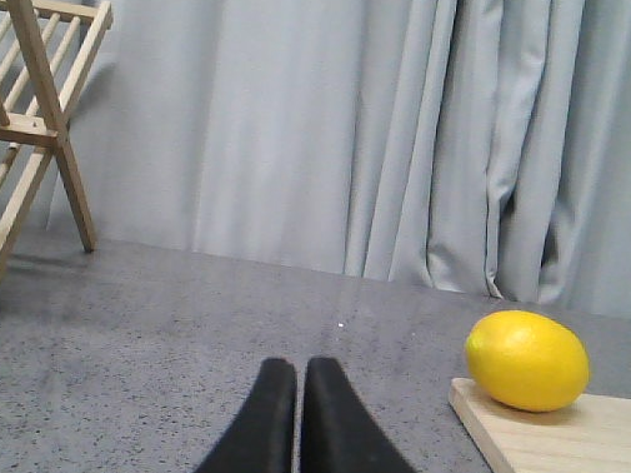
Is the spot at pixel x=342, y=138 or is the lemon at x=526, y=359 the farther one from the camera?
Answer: The spot at pixel x=342, y=138.
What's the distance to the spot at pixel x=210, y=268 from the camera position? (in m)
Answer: 0.710 m.
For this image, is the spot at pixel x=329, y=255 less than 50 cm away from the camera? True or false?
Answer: False.
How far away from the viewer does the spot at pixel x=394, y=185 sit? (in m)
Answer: 0.761 m.
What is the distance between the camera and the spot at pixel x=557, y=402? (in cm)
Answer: 40.3 cm.
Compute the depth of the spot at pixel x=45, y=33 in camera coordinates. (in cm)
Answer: 63.5 cm.
